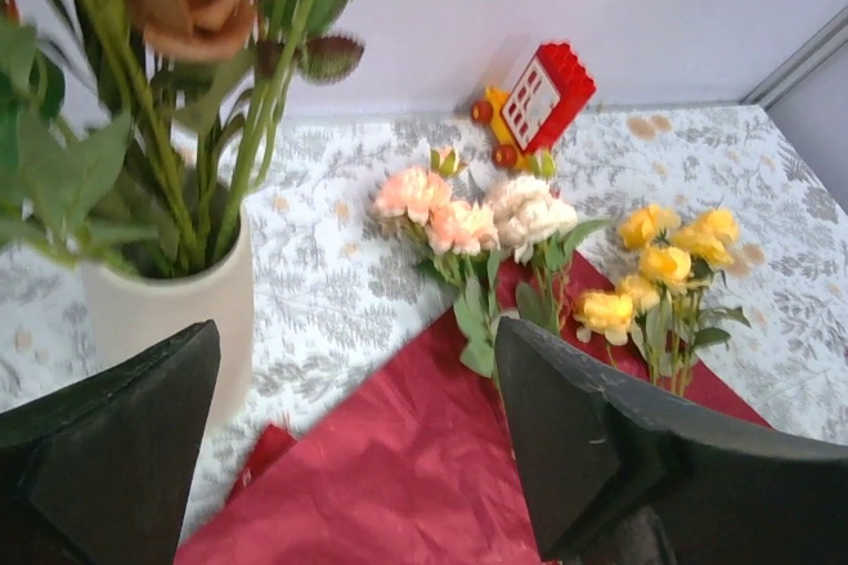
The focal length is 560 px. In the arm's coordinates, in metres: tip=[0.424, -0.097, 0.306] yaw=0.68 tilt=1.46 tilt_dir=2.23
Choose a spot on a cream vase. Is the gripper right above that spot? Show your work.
Cream vase: pixel (139, 308)
Where the gripper would land: (267, 508)
Gap right in the image ~ -0.073 m
Gap up in the image ~ 0.043 m
Image right, in the arm's axes = (cos(yaw), sin(yaw)) = (cos(0.68), sin(0.68)) = (0.778, 0.629)
Image up, in the arm's axes = (-sin(yaw), cos(yaw)) = (-0.629, 0.778)
Move = gap right * image right + gap up * image up = -0.073 * (0.778, 0.629) + 0.043 * (-0.629, 0.778) = (-0.084, -0.012) m
Target = tip + move = (0.424, -0.097) + (-0.084, -0.012) = (0.340, -0.109) m
Distance to move = sqrt((-0.084)**2 + (-0.012)**2) = 0.085 m
Lined up (within 0.02 m)? 0.085 >= 0.02, so no
